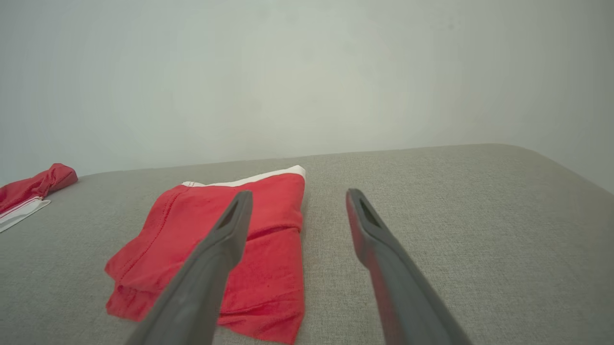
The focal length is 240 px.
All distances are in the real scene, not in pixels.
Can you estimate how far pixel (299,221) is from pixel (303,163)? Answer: 20.7 centimetres
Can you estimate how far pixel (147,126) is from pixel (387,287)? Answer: 77.4 centimetres
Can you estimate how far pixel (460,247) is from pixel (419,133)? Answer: 41.9 centimetres
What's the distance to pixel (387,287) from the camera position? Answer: 6.8 centimetres
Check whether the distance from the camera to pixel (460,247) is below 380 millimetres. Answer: Yes
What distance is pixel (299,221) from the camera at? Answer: 23.7 centimetres
